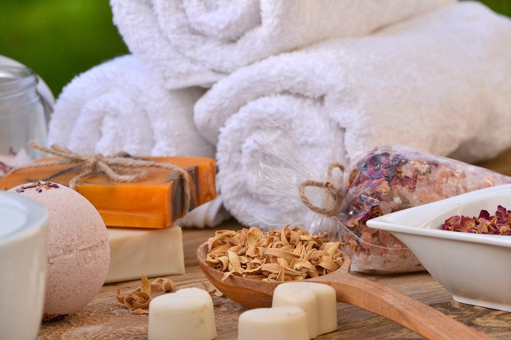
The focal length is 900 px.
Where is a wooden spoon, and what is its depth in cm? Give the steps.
Position in the image: (348, 295)
Endpoints: (201, 267), (487, 338)
Apparent size = sqrt((487 - 201)^2 + (338 - 267)^2) = 295 px
Physical size: about 13.3 cm
Depth = focal length * physical size / apparent size = 900 * 13.3 / 295 = 40.6 cm
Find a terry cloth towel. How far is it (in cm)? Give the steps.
Position in the image: (131, 121)
Endpoints: (68, 84), (226, 214)
Apparent size = sqrt((226 - 68)^2 + (214 - 84)^2) = 205 px
Physical size: about 14.1 cm
Depth = focal length * physical size / apparent size = 900 * 14.1 / 205 = 61.9 cm
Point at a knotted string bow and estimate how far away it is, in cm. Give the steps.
Position in the image: (105, 166)
Endpoints: (9, 171), (188, 180)
Apparent size = sqrt((188 - 9)^2 + (180 - 171)^2) = 179 px
Physical size: about 10.6 cm
Depth = focal length * physical size / apparent size = 900 * 10.6 / 179 = 53.3 cm
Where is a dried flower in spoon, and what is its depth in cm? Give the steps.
Position in the image: (272, 254)
Endpoints: (208, 252), (341, 256)
Apparent size = sqrt((341 - 208)^2 + (256 - 252)^2) = 133 px
Physical size: about 6.6 cm
Depth = focal length * physical size / apparent size = 900 * 6.6 / 133 = 44.7 cm
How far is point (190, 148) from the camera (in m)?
0.615
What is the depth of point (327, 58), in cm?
55.2
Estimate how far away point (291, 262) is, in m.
0.439
